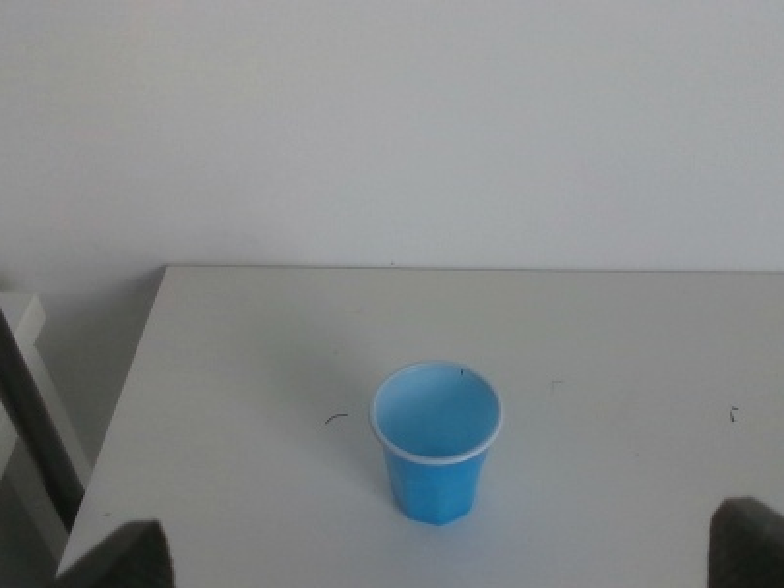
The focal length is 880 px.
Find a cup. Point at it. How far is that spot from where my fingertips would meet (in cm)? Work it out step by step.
Where the fingertips would meet: pixel (450, 576), depth ≈ 11.9 cm
Cup: pixel (436, 414), depth ≈ 50.7 cm
Ahead = object depth - fingertip depth = 50.7 - 11.9 = 38.8 cm
Right of the fingertips ≈ 0.5 cm
Down from the fingertips ≈ 0.7 cm
Straight-line distance = √(ahead² + right² + down²) = √(38.8² + 0.5² + 0.7²) = 38.8 cm
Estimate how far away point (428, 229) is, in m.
0.655
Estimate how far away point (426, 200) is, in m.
0.637
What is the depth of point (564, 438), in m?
0.555
